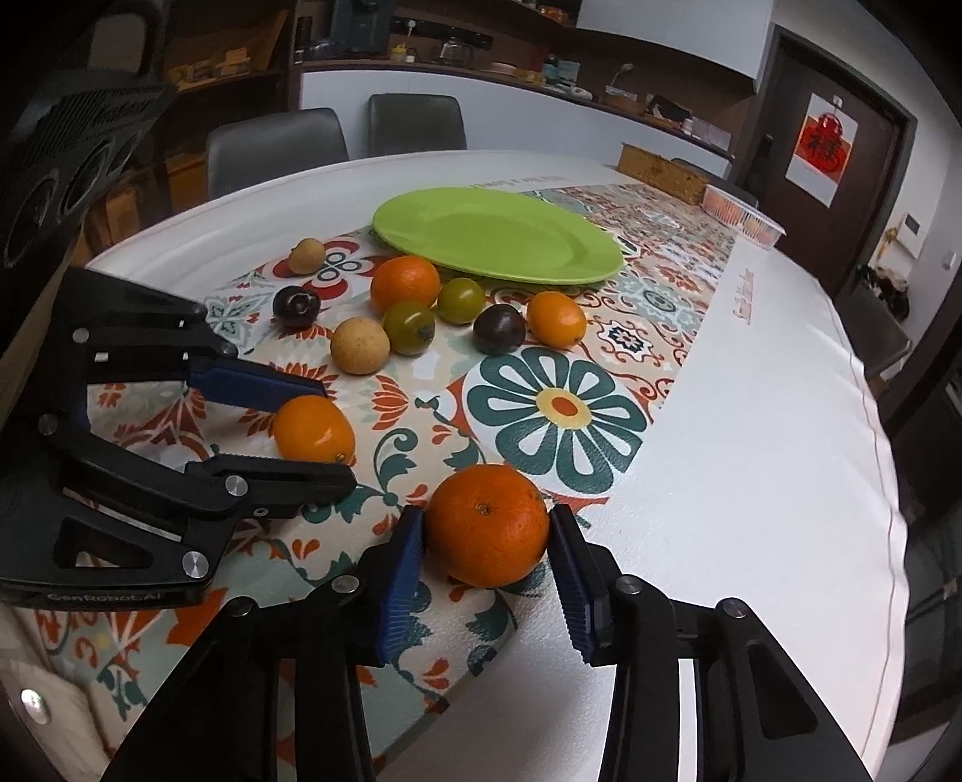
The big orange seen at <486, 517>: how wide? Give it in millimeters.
38mm.
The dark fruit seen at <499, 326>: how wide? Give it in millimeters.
28mm.
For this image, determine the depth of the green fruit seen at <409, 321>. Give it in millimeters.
174mm.
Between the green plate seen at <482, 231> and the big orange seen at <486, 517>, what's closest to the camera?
The big orange.
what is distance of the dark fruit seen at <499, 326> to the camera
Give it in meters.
0.188m.
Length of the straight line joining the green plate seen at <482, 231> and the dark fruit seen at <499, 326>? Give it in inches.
6.5in.
